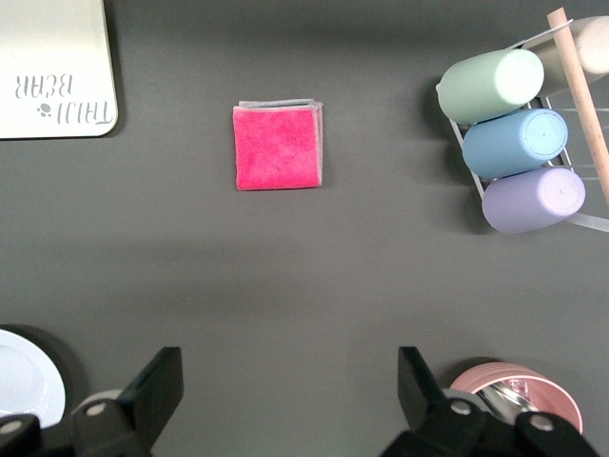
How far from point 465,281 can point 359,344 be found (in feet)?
0.640

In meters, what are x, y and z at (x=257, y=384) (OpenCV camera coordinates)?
(-0.084, 0.258, 0.614)

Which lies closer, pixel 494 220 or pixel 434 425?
pixel 434 425

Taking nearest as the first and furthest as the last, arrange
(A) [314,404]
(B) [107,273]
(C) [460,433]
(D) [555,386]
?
1. (C) [460,433]
2. (D) [555,386]
3. (B) [107,273]
4. (A) [314,404]

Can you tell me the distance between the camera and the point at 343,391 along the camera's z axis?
0.615 meters

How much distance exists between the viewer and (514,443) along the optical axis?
0.096m

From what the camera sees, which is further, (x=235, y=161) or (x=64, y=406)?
(x=64, y=406)

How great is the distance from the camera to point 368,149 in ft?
1.736

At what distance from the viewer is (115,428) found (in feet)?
0.314

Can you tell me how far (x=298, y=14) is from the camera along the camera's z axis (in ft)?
1.614

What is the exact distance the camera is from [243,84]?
0.512 metres

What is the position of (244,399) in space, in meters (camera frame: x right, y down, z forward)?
(-0.107, 0.287, 0.621)

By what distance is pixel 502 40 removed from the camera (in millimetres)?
495

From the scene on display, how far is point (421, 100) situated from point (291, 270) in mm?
311

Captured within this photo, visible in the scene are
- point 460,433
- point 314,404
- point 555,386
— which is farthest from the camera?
point 314,404

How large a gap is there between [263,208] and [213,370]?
0.288 metres

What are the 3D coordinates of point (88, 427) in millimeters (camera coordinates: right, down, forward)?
(-58, 53, 97)

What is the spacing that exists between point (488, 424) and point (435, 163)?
1.563 ft

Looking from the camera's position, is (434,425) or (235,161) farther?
(235,161)

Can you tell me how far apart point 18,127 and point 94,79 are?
135 millimetres

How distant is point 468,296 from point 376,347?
16.7 cm

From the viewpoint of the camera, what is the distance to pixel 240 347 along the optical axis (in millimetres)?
601

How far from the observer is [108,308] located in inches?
23.18
